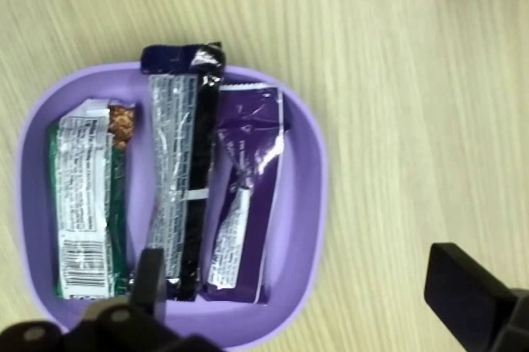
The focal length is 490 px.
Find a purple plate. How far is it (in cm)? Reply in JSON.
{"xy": [226, 325], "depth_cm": 33.6}
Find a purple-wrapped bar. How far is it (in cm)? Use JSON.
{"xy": [249, 142], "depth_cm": 27.2}
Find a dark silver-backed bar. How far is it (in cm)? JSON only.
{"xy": [172, 142], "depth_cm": 26.9}
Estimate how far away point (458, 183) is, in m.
0.320
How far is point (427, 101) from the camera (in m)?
0.303
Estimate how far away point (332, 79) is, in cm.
29.8
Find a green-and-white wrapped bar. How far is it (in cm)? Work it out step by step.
Pixel: (81, 196)
Edges: (84, 298), (92, 99)
Span in the image = √((92 − 84)² + (298 − 99)²) = 199 px
Physical span ≈ 12.5 cm
Distance = focal length × physical span ÷ span in the image = 490 × 12.5 ÷ 199 = 30.8 cm
